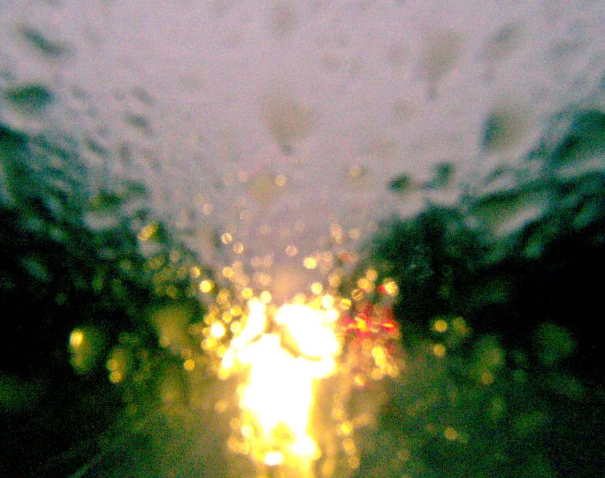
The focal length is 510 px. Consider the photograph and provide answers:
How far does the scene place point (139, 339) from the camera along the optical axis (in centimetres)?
2509

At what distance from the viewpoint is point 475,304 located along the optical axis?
2813 cm

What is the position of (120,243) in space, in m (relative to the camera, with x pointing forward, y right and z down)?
(36.98, -13.41, 0.40)

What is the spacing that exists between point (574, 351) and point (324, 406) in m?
10.9

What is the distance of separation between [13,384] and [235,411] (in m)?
8.87

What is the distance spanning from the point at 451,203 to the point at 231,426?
41614mm

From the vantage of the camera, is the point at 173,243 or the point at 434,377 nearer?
the point at 434,377

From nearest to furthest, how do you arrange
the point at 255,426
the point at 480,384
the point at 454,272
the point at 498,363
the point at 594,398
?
the point at 255,426 < the point at 594,398 < the point at 480,384 < the point at 498,363 < the point at 454,272

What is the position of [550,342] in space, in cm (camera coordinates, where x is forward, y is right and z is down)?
(1782, 870, 368)

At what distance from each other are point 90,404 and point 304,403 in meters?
4.55

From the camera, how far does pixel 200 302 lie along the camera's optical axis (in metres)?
40.7

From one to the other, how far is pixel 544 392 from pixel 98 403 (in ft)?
29.6

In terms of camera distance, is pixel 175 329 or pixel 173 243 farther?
pixel 173 243

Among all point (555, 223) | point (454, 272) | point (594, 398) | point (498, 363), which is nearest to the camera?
point (594, 398)

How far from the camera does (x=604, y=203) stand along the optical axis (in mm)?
24260

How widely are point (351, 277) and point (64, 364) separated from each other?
62.7m

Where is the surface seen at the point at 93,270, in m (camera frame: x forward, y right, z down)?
(29.21, -12.28, 1.84)

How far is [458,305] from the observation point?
97.7 feet

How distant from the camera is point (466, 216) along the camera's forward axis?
39604mm

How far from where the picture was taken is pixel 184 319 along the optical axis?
3257 cm

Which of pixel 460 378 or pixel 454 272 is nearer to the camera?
pixel 460 378

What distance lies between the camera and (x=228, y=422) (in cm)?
730

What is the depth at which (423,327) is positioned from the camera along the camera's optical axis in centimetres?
3274
